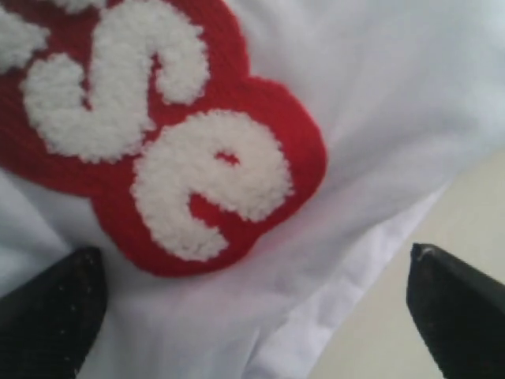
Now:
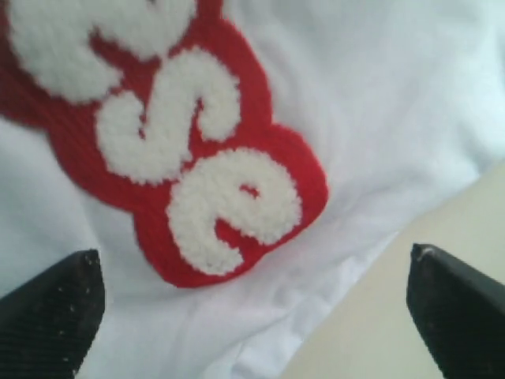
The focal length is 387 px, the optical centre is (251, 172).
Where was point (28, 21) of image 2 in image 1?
out of view
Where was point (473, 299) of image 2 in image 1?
on the gripper
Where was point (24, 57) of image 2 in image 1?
out of view
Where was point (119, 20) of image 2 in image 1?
out of view
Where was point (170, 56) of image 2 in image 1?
moved
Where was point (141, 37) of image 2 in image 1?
out of view
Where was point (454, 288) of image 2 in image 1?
on the gripper
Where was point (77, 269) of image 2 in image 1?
on the gripper
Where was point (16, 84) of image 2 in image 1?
out of view
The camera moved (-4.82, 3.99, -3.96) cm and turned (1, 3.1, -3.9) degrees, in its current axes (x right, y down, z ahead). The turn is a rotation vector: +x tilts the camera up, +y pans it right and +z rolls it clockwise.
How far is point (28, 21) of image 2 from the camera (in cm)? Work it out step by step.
Match in image 1: out of view, so can't triangulate
Estimated depth ≈ 8.1 cm
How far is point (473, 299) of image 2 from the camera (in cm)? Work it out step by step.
Match in image 1: it moves with the camera, so can't triangulate
Estimated depth ≈ 8.8 cm
